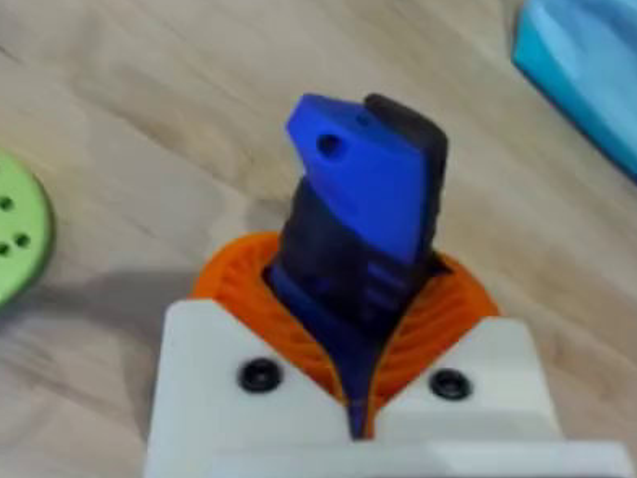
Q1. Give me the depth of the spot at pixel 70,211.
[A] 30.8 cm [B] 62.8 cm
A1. [A]

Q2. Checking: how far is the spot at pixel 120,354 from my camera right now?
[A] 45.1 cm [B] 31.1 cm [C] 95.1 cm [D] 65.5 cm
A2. [B]

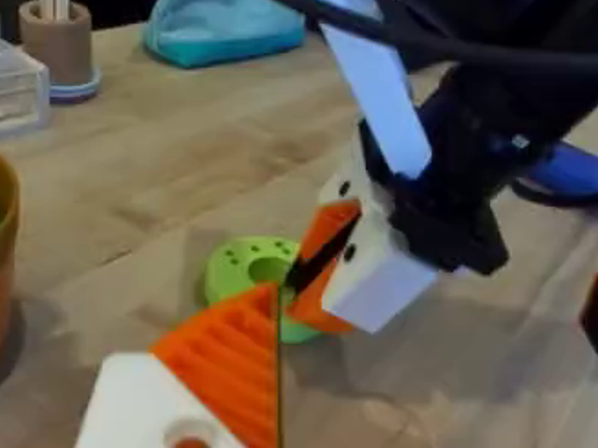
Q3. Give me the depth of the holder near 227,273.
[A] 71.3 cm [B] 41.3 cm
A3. [B]

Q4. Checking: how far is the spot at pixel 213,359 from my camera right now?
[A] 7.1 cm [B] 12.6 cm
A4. [B]

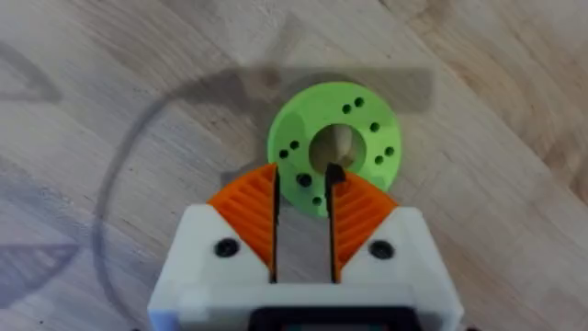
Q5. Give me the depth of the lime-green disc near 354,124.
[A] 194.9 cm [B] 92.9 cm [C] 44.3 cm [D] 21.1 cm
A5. [D]

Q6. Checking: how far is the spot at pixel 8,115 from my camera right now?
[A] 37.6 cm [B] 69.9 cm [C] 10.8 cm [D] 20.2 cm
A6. [D]

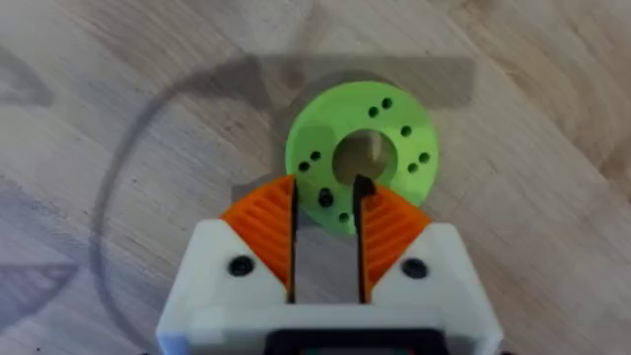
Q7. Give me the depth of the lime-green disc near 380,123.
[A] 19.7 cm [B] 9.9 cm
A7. [A]

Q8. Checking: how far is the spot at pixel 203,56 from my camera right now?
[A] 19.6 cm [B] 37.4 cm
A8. [A]

